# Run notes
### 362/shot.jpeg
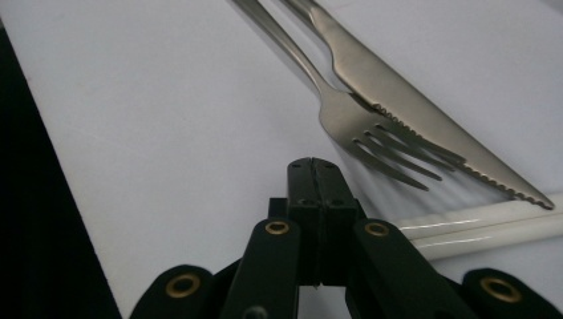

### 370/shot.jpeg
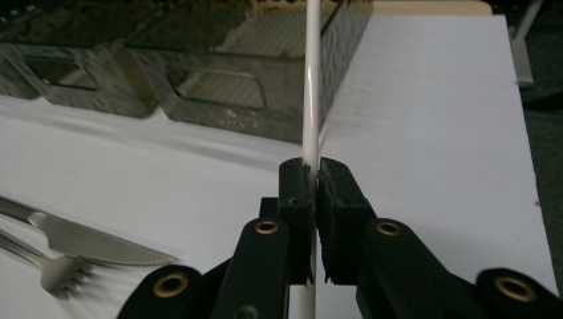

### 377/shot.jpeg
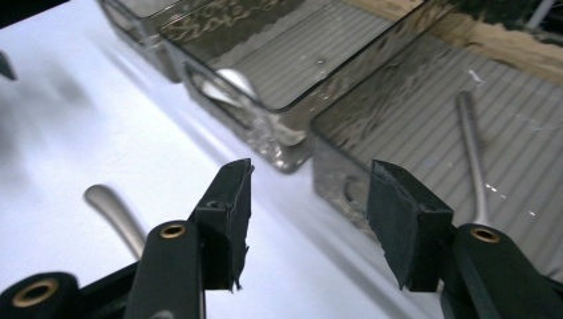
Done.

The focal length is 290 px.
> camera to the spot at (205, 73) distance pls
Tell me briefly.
Its depth is about 0.218 m.
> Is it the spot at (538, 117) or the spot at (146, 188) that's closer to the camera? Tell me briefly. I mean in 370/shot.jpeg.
the spot at (146, 188)
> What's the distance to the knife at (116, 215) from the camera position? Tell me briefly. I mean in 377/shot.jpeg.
It's about 0.229 m away.
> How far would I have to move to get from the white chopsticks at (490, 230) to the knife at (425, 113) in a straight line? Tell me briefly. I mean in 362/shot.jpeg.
Straight line: 0.050 m.
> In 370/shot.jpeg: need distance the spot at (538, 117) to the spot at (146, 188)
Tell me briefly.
Straight line: 1.468 m.
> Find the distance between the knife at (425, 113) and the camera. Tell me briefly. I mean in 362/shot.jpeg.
Estimated at 0.121 m.
